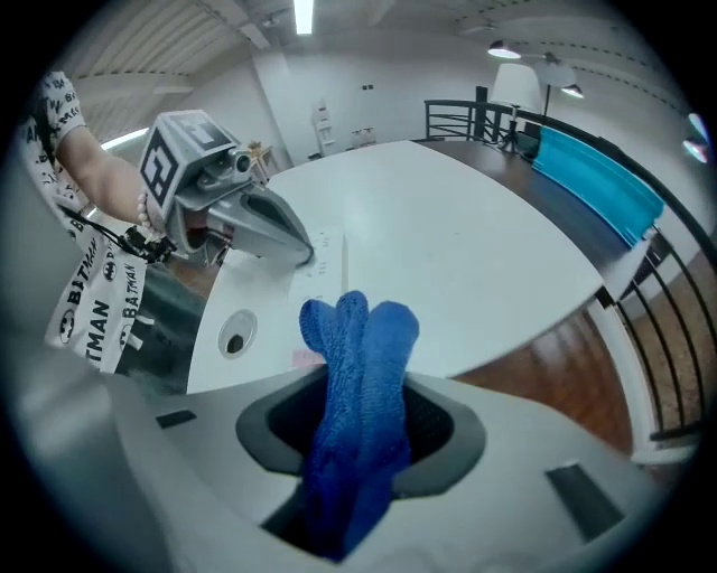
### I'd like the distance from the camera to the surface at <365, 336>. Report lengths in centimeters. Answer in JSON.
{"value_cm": 9.3}

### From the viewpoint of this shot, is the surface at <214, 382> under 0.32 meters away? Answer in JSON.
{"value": true}

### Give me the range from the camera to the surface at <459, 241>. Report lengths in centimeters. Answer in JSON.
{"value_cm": 20.2}

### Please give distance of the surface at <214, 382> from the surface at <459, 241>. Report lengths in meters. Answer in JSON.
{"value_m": 0.354}

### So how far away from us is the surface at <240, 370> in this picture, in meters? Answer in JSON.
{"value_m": 0.149}

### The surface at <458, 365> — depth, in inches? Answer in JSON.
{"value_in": 4.9}

